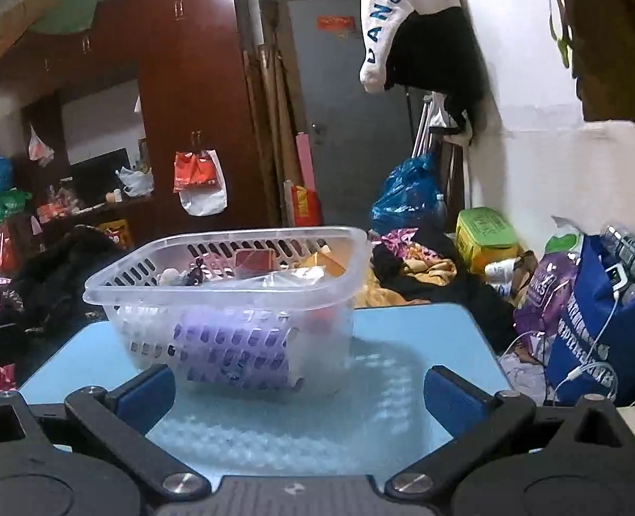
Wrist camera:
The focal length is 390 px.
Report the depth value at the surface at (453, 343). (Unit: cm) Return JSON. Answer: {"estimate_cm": 42.6}
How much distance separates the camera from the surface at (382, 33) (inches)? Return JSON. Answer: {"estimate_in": 45.3}
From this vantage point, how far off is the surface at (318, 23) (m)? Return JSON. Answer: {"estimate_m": 2.464}
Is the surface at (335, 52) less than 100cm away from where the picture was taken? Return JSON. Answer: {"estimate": false}
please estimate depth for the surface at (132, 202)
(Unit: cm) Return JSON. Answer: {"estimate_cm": 261.0}
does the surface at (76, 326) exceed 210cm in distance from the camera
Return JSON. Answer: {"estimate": false}
